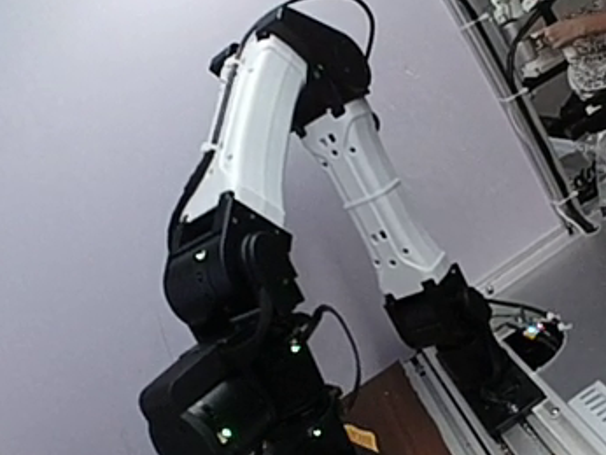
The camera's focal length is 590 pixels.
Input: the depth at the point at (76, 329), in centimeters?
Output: About 80.9 cm.
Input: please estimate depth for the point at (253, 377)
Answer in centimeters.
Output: About 35.4 cm.
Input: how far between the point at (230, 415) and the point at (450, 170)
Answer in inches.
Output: About 22.0 in.
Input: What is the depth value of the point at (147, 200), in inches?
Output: About 30.6 in.
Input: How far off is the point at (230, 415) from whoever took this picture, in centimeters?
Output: About 32.5 cm.
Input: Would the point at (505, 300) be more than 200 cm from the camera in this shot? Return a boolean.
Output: False
